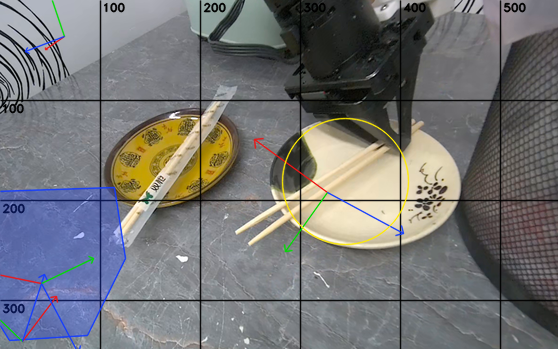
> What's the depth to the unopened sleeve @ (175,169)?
About 306 millimeters from the camera.
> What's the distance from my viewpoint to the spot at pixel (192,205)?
Depth: 303 millimeters.
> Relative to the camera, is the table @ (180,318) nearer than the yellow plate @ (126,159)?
Yep
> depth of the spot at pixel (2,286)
251 millimeters.
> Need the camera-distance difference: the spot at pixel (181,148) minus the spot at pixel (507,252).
The gap is 110 millimeters.
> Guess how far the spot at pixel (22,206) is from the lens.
Approximately 322 millimeters.
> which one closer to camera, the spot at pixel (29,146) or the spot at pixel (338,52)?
The nearer one is the spot at pixel (338,52).
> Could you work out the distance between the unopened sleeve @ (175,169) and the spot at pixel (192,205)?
I get 38 millimeters.
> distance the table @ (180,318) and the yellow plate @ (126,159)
My estimate is 200 millimeters.
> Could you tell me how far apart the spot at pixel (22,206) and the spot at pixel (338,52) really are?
I get 359 millimeters.
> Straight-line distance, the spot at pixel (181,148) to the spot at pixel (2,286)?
My estimate is 207 millimeters.
